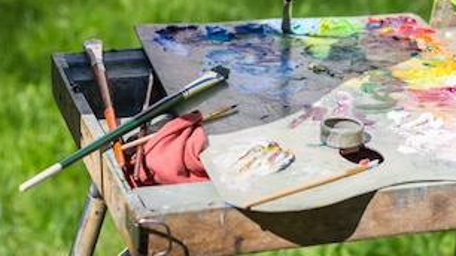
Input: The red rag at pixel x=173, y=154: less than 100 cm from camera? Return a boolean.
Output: False
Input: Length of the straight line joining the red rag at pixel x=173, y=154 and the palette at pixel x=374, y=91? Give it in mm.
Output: 253 mm.
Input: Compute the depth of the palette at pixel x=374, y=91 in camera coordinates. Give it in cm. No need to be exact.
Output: 189 cm.
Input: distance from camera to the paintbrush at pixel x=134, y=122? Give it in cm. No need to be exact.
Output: 175 cm.
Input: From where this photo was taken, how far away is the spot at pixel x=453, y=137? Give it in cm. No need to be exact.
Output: 178 cm.
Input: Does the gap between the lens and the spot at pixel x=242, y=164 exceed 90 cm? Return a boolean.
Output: True
